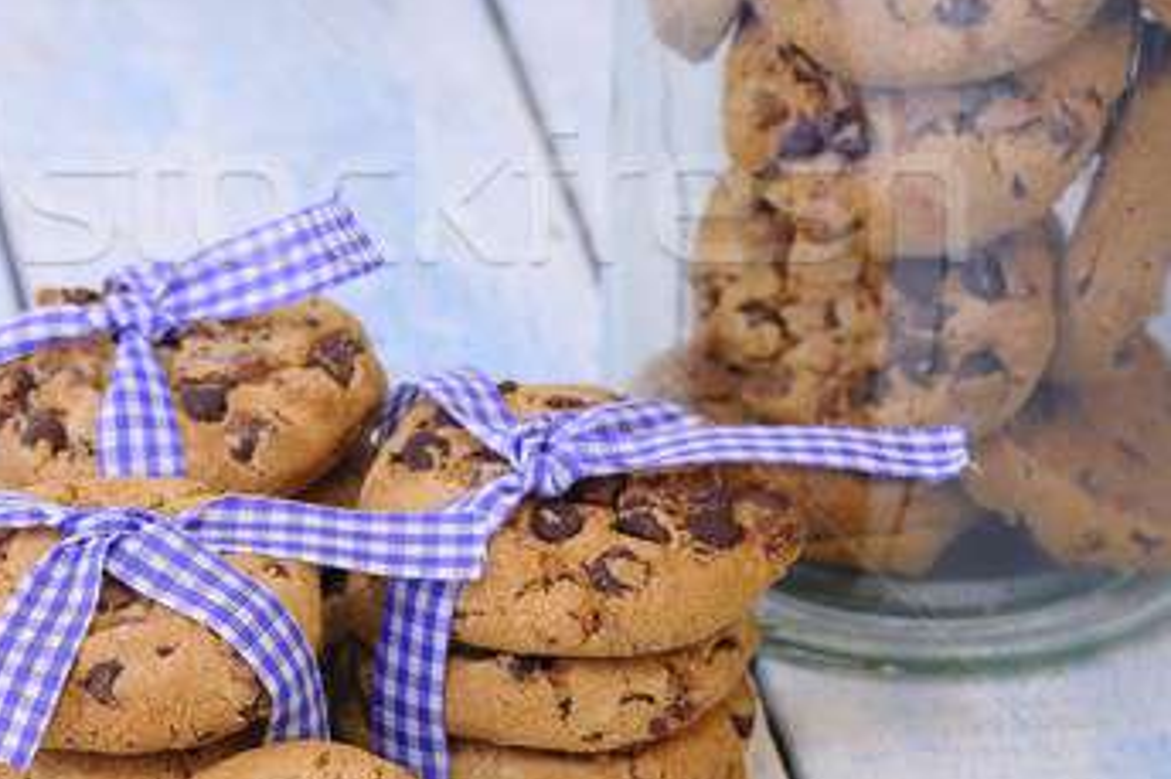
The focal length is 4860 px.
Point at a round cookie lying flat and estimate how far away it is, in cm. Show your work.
Position in the image: (597, 542)
Edge pixels: (362, 491), (774, 579)
Span in pixels = √((774 - 362)² + (579 - 491)²) = 421 px
Real span ≈ 6.7 cm
Depth = focal length · real span / span in pixels = 4860 · 6.7 / 421 = 77.3 cm
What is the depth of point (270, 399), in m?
0.81
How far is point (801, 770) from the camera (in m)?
0.83
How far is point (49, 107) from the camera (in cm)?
99.2
